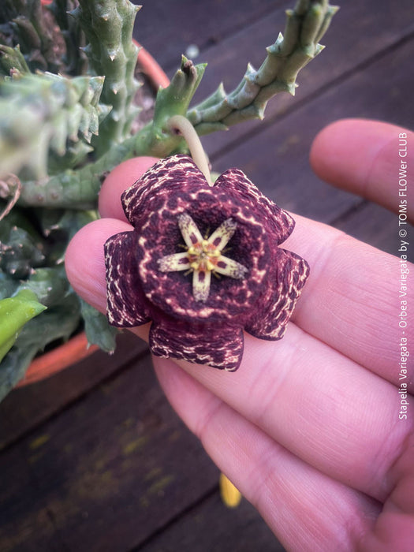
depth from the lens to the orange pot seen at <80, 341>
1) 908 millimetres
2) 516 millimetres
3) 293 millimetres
3
